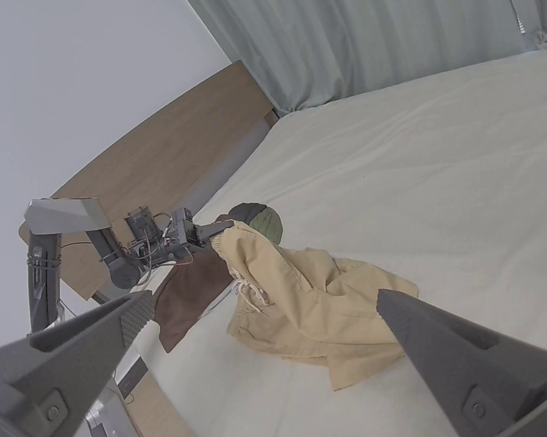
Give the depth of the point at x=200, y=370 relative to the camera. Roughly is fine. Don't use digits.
fifty-one centimetres

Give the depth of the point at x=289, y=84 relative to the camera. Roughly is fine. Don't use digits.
one hundred thirty-three centimetres

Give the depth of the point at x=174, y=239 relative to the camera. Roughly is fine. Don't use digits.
forty-five centimetres

